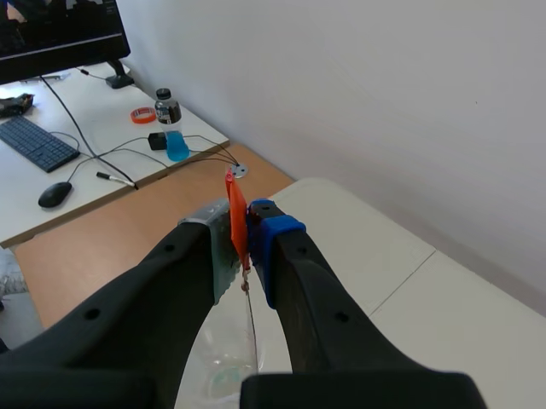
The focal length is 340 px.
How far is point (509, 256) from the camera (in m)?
0.604
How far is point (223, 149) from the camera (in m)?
1.119
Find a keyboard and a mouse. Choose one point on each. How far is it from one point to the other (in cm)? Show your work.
Keyboard: pixel (38, 143), depth ≈ 109.7 cm
Mouse: pixel (54, 194), depth ≈ 91.0 cm
Offset in the image plane ≈ 25.1 cm
Depth offset = 109.7 − 91.0 = 18.7 cm
Straight-line distance = √(offset in the image plane² + depth offset²) = √(25.1² + 18.7²) = 31.3 cm
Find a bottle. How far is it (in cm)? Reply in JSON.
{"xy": [171, 128], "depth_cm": 100.3}
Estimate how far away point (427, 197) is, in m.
0.679
